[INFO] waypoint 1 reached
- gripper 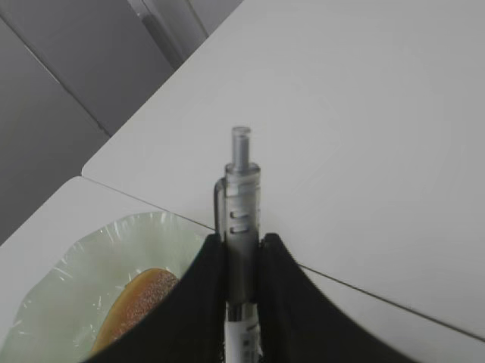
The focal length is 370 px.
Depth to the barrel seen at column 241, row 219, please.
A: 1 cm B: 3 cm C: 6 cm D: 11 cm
D
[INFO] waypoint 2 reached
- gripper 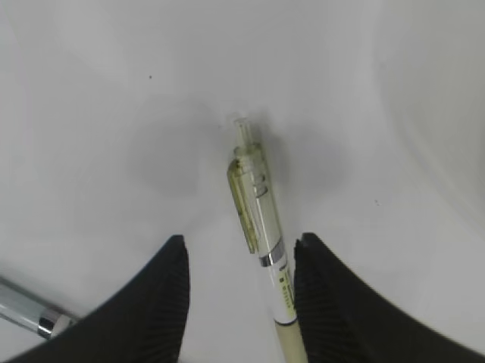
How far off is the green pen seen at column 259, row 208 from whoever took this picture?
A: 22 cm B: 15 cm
B
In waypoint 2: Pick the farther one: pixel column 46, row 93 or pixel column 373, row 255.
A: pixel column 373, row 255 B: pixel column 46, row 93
A
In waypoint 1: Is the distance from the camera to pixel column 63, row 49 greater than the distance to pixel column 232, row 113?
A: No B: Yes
B
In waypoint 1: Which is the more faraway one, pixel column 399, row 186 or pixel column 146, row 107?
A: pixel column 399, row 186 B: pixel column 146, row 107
B
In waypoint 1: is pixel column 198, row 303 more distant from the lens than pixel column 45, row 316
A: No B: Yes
A
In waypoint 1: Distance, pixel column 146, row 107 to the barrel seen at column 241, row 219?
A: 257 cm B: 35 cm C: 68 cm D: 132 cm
C
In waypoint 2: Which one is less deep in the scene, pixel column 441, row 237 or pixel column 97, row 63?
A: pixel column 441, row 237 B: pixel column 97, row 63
B
